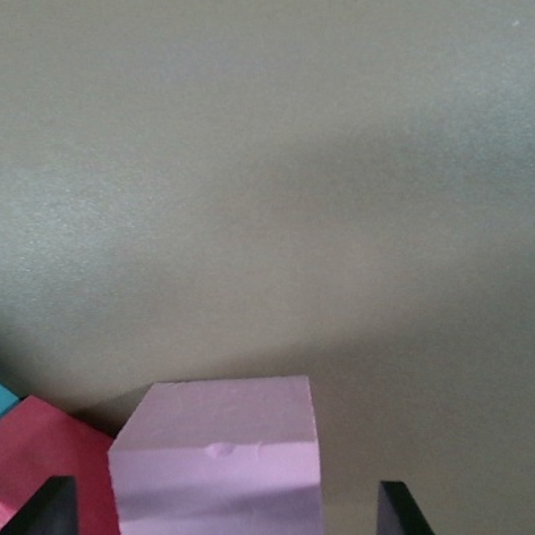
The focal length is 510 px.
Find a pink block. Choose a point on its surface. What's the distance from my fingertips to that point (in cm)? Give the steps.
Where the fingertips would meet: pixel (228, 507), depth ≈ 16.4 cm
Pink block: pixel (217, 466), depth ≈ 15.2 cm
Ahead = object depth − fingertip depth = 15.2 − 16.4 = -1.2 cm
Right of the fingertips ≈ -0.2 cm
Down from the fingertips ≈ -1.7 cm
Distance = √(ahead² + right² + down²) = √((-1.2)² + (-0.2)² + (-1.7)²) = 2.1 cm
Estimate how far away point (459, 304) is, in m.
0.199
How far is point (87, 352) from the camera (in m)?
0.207
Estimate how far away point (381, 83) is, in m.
0.183
